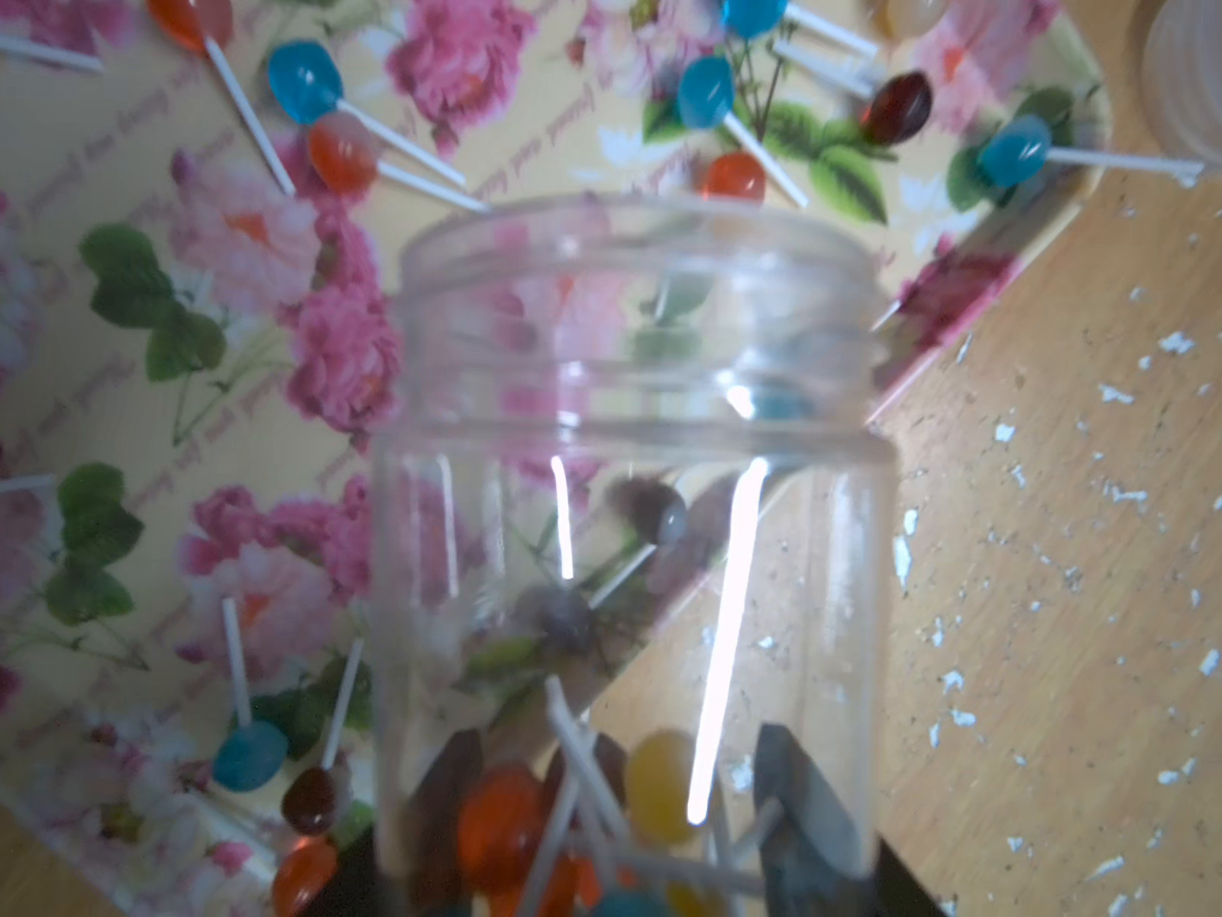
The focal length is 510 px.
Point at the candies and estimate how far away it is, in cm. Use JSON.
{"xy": [303, 80], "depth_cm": 11.1}
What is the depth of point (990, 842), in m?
0.157
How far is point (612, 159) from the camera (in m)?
0.126
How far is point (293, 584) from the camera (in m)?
0.123
